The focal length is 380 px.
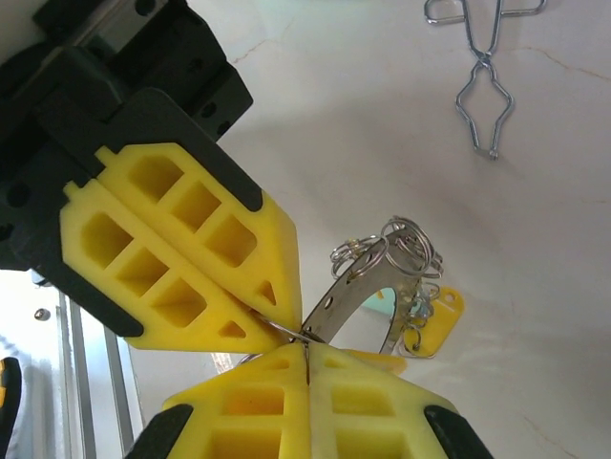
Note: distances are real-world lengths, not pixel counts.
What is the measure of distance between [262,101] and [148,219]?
1.047 ft

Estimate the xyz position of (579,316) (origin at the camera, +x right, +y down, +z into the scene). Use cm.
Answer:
(15.9, 5.0, 21.4)

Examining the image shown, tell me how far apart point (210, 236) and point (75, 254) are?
3.2cm

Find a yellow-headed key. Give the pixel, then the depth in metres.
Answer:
(434,320), 0.233 metres

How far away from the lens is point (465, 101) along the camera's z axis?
308mm

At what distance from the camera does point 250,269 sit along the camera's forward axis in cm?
9.3

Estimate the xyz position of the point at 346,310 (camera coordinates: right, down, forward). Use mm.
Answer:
(14, 26, 123)

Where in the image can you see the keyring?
(355, 291)

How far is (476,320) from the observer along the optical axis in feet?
0.751

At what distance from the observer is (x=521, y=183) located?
262 mm

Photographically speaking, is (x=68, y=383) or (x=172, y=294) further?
(x=68, y=383)

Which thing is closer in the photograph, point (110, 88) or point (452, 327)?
point (110, 88)

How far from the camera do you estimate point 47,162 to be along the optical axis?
3.55 inches

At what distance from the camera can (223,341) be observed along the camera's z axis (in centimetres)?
9.4

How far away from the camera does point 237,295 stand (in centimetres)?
9.3

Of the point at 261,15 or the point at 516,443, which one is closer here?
the point at 516,443

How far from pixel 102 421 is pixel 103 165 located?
0.840 feet

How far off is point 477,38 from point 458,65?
0.036 metres

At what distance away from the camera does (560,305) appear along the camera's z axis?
219mm
